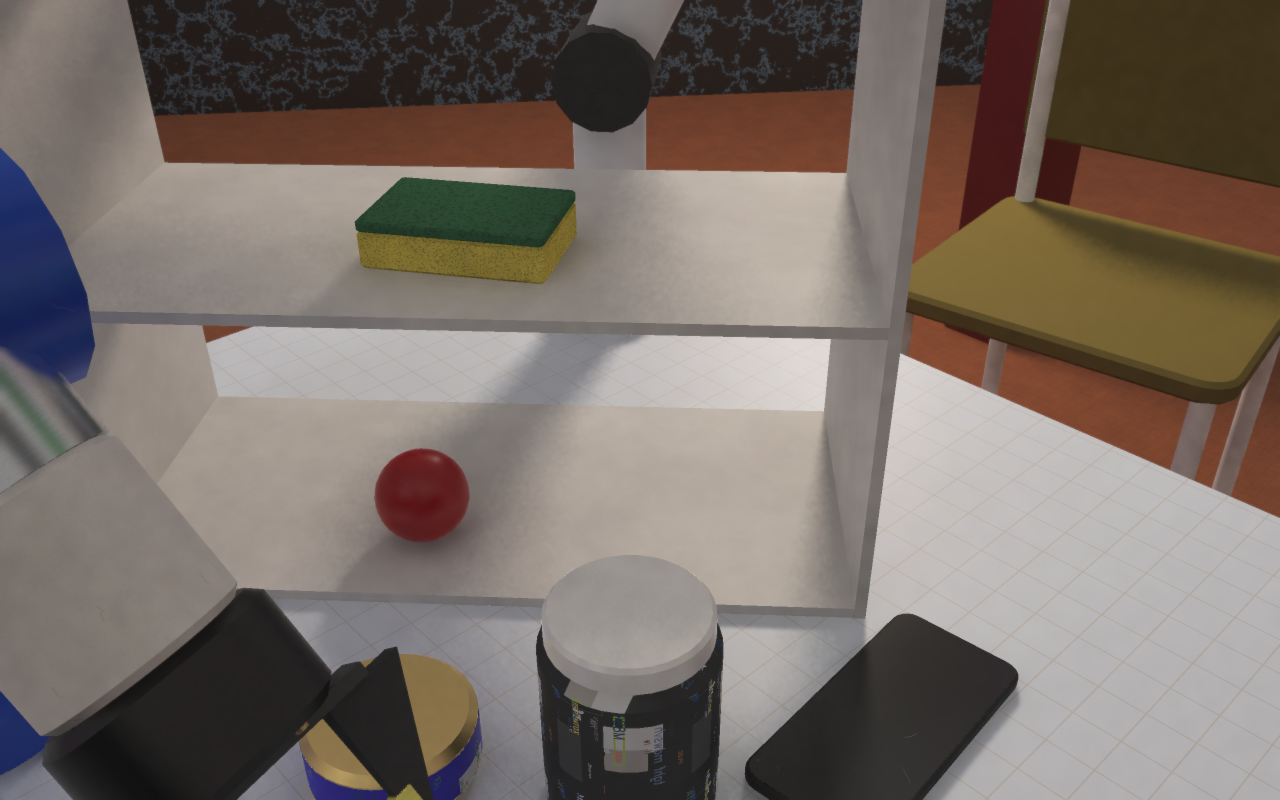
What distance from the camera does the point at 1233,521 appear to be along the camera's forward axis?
2.401ft

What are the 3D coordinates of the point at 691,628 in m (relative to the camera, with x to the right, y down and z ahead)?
(0.022, 0.096, 0.486)

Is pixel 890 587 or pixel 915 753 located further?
pixel 890 587

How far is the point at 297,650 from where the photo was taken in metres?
0.367

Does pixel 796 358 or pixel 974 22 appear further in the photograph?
pixel 974 22

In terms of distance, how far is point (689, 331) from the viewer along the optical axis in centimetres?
56.6

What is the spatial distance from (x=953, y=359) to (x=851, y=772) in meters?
1.806

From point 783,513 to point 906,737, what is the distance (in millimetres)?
189

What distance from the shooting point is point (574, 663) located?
1.548ft

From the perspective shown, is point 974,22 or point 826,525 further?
point 974,22

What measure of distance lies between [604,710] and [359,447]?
1.247ft

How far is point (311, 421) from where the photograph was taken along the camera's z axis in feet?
2.702

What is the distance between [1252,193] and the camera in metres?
2.997

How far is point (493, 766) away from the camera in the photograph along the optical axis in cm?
56.8

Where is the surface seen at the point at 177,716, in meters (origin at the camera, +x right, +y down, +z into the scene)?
(-0.135, 0.092, 0.337)

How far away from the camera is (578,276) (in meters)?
0.610

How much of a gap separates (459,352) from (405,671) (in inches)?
15.30

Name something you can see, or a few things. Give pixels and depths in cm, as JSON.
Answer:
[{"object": "sponge", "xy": [468, 230], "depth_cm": 59.4}, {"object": "jar", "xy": [630, 683], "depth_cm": 46.8}]
